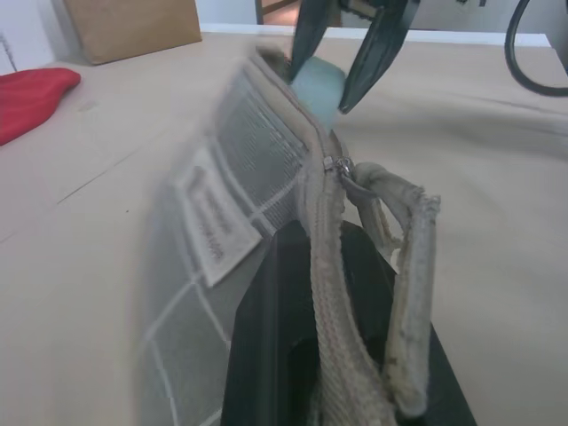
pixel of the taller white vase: No taller white vase visible
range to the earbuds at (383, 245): Not in the image
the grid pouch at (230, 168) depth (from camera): 13.8cm
